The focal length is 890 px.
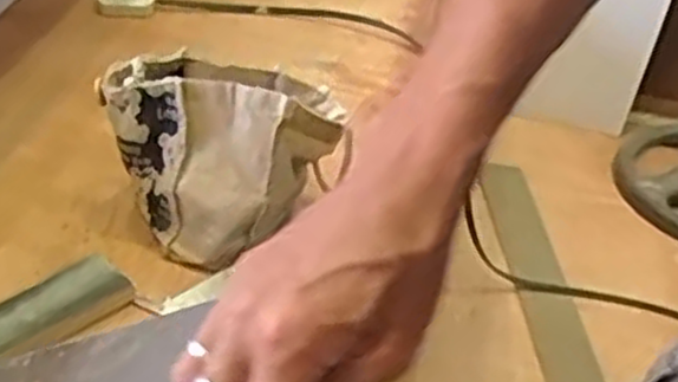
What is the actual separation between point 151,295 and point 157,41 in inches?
22.81

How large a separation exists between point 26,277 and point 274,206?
10.08 inches

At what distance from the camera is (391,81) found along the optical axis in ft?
4.119

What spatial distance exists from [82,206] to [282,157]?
0.227 meters

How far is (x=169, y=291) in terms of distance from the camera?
845mm

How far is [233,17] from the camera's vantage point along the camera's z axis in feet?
4.502

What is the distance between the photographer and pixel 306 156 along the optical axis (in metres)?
0.904

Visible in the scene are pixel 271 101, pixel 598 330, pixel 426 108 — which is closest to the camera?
pixel 426 108

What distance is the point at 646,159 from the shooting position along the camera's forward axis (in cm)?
190.4

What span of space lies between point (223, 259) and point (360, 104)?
0.423 metres

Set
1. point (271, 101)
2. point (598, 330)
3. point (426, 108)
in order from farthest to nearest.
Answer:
point (598, 330)
point (271, 101)
point (426, 108)

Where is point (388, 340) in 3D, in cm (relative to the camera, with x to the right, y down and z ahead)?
(1.7, 5.6, 34.2)

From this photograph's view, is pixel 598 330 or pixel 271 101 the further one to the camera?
pixel 598 330

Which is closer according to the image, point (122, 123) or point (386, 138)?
point (386, 138)

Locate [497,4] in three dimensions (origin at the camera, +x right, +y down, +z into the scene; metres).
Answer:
(0.062, -0.075, 0.380)

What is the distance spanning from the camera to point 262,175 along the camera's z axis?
865 mm

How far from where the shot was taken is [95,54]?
1232 mm

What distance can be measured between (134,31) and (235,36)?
0.523ft

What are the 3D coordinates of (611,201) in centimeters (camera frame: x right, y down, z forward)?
(47.8, 2.1, 173.2)

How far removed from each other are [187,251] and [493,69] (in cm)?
56.1

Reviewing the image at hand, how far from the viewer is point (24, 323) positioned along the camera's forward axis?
0.743 metres

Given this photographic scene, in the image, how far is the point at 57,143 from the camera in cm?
100.6
